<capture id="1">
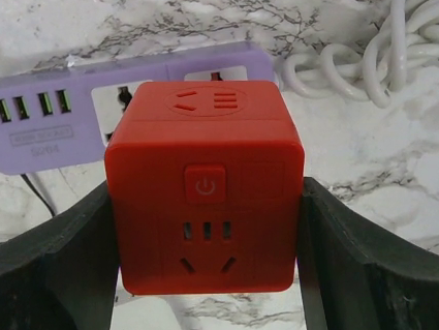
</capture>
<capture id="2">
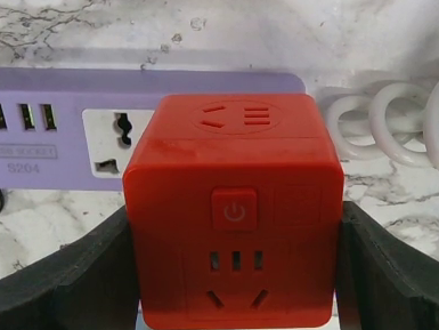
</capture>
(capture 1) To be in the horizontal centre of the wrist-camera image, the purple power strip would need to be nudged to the right.
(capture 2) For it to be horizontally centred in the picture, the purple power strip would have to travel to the right.
